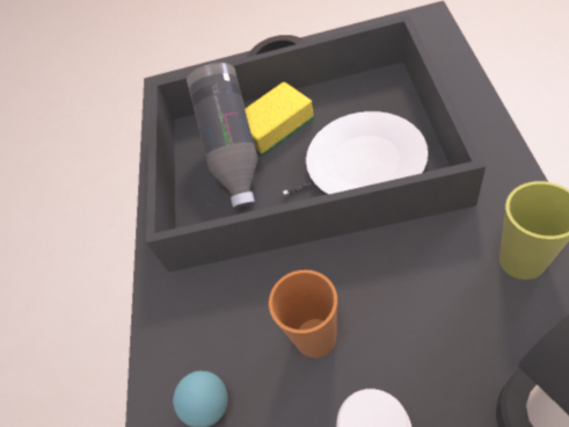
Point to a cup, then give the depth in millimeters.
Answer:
[541,218], 537 millimeters

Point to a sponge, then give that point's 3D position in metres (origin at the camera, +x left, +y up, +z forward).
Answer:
(278,117), at (0.009, 0.138, 0.714)

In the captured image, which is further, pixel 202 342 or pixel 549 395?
pixel 202 342

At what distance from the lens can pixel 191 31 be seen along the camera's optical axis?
7.825 ft

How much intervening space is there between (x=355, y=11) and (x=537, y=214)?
1920 mm

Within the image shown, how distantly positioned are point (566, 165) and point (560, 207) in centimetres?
122.6

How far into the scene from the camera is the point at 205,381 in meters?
0.50

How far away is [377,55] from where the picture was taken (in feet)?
2.53

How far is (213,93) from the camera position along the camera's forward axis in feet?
2.13

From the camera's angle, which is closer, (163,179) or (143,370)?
(143,370)

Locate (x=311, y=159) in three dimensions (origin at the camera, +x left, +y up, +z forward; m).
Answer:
(-0.036, 0.074, 0.688)

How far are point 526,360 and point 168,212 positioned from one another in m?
0.46

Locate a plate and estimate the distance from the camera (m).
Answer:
(365,151), 0.693 m

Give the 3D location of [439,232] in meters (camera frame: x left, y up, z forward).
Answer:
(-0.188, -0.023, 0.606)

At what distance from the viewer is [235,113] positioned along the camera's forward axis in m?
0.65

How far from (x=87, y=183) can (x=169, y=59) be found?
744 mm

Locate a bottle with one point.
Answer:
[224,129]

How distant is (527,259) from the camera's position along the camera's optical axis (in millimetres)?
512

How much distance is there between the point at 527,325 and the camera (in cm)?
52.5

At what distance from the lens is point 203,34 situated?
235.5 cm
